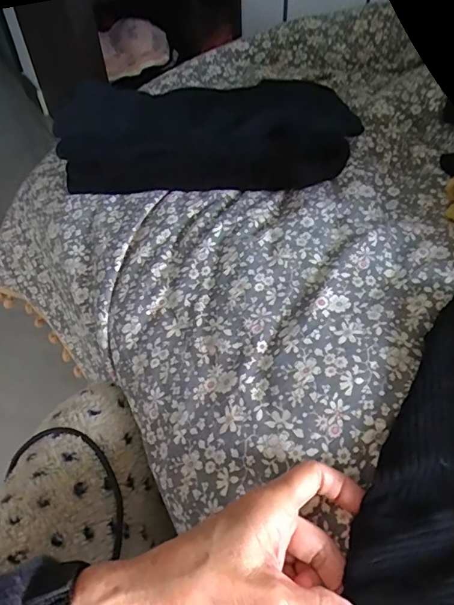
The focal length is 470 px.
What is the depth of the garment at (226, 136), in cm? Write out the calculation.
Endpoints: (53, 132), (363, 130)
Real size ≈ 31.8 cm
Size in the image = √((363 − 53)² + (132 − 130)²) = 310 px
Distance = focal length × real size / size in the image = 470 × 31.8 / 310 = 48.2 cm
